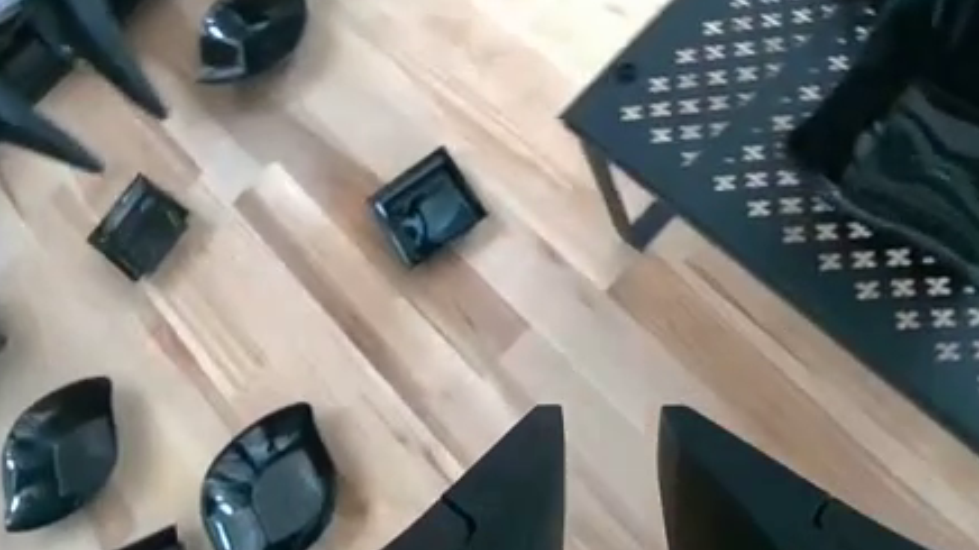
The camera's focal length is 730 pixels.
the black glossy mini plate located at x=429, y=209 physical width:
6.2 centimeters
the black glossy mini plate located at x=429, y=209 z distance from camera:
46.6 centimeters
